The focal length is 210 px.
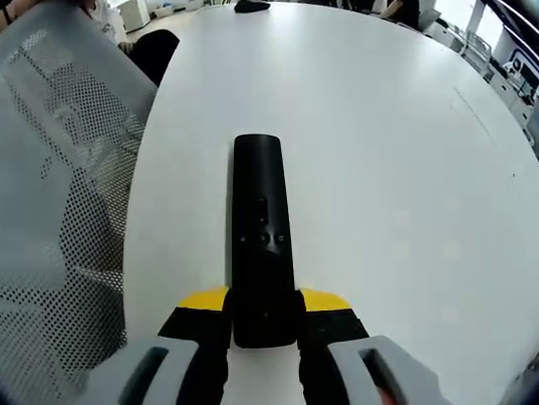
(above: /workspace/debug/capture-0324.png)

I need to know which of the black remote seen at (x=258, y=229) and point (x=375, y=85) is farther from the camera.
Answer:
point (x=375, y=85)
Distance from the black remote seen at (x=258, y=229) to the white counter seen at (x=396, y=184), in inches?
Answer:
5.0
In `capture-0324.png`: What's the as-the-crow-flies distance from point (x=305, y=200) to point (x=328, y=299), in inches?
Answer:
3.0
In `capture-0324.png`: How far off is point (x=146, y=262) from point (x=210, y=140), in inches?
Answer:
4.4
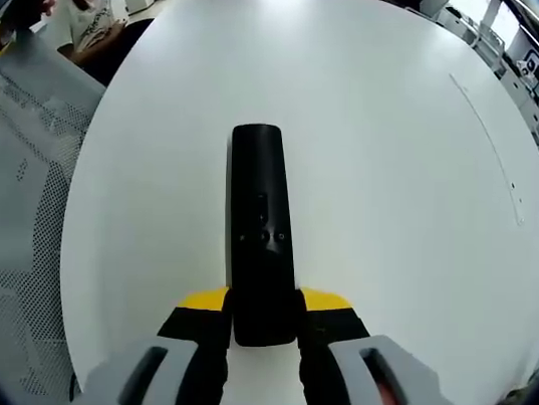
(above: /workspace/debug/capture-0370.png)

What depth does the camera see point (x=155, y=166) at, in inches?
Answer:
5.9
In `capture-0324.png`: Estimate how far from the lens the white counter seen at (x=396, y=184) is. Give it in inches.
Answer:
6.4
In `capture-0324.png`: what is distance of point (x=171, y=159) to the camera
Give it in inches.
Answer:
6.5
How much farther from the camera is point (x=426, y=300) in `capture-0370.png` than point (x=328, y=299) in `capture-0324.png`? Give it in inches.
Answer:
1.0
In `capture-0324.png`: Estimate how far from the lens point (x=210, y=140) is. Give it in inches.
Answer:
6.8
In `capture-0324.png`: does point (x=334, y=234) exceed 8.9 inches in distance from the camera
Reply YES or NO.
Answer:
NO
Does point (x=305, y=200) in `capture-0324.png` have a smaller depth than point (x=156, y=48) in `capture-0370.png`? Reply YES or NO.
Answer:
YES
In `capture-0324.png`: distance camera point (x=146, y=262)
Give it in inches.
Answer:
5.0
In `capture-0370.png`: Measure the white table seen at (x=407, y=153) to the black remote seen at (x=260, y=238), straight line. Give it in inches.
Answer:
5.9
